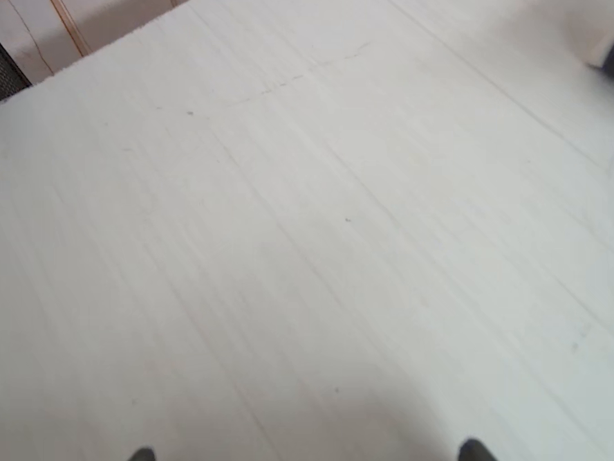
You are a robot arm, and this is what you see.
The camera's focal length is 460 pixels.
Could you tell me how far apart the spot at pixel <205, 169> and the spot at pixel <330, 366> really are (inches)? 2.4 inches.
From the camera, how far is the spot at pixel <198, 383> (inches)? 4.2 inches.
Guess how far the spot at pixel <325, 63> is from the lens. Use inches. 5.7 inches.
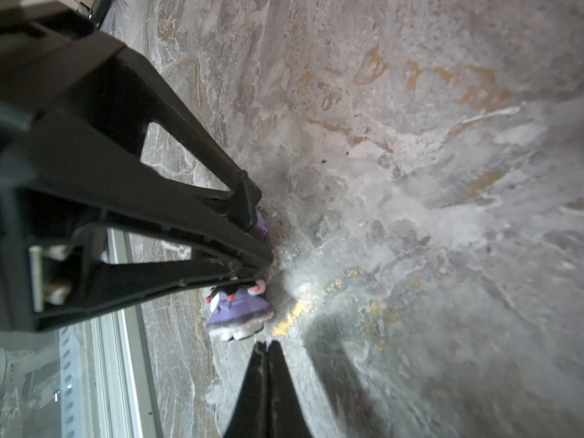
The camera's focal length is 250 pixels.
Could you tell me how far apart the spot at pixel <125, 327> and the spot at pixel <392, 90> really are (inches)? 9.1 inches.
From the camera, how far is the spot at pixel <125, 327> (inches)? 7.2 inches.
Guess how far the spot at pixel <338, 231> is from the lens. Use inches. 4.4 inches.
